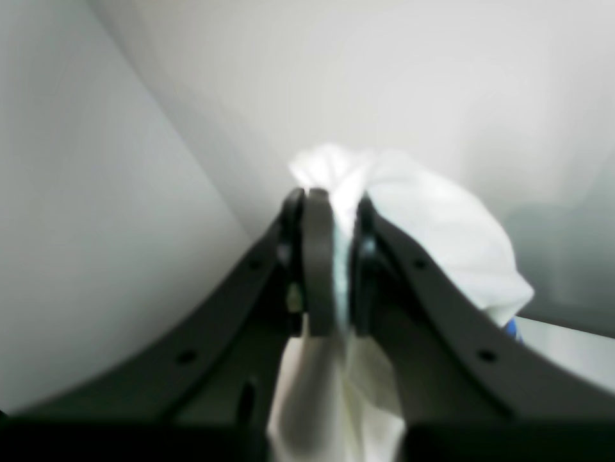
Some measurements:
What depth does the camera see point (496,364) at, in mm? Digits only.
55

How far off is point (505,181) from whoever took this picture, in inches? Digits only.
19.1

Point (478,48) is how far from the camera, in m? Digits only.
0.406

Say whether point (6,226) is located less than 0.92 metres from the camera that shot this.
yes

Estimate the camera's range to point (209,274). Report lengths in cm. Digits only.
91.5

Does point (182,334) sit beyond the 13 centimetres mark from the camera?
no

